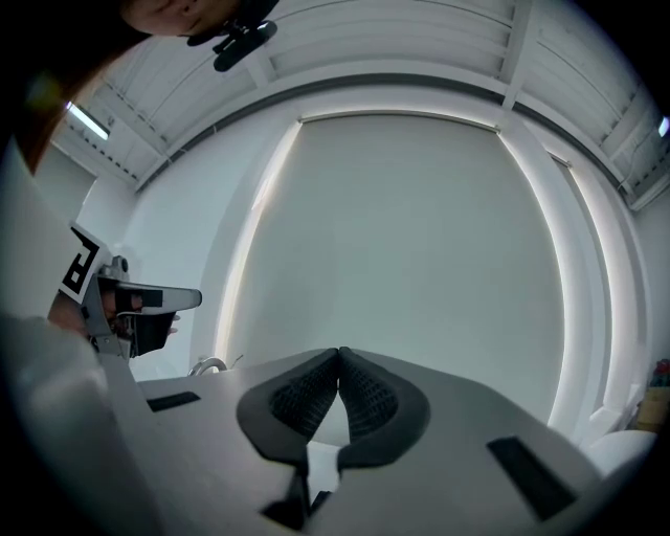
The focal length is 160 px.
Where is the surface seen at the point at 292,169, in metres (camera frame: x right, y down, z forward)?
(-0.276, -0.603, 0.839)

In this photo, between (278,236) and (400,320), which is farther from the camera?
(278,236)

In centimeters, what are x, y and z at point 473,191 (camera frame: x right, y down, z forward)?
(66.5, -38.6, 59.1)

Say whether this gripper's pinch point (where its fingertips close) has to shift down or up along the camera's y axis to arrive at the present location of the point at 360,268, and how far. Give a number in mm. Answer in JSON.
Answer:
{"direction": "up", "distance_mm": 56}

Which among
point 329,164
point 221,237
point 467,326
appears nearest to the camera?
point 467,326

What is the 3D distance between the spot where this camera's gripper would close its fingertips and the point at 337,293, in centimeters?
45.4

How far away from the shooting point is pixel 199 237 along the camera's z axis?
0.679 m

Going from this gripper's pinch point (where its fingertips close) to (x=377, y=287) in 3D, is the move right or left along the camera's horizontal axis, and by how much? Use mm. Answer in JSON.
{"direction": "right", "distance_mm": 143}

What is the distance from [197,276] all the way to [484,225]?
1.320 metres

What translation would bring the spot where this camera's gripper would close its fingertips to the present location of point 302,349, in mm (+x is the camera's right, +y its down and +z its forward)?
(-121, 228, 409)

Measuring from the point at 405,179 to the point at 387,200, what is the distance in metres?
0.169

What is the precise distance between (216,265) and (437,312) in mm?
920

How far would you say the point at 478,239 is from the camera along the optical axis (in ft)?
1.717

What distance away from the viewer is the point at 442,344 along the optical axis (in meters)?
0.442

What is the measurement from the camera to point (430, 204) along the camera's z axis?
60.6 centimetres

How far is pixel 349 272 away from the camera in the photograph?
577mm

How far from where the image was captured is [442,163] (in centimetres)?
66.9

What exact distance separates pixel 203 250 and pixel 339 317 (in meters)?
0.723

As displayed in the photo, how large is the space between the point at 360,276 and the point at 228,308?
59.0 centimetres

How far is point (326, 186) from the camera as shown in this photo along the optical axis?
737 mm

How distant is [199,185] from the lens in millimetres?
856

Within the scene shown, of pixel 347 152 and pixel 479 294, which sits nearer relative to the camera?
pixel 479 294

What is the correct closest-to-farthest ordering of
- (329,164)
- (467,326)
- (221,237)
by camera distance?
(467,326) < (221,237) < (329,164)

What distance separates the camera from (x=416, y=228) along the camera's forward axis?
58.4cm

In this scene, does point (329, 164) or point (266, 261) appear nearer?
point (266, 261)

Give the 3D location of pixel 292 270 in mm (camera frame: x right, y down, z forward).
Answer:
(-184, 6, 621)

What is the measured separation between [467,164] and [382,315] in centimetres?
95.0
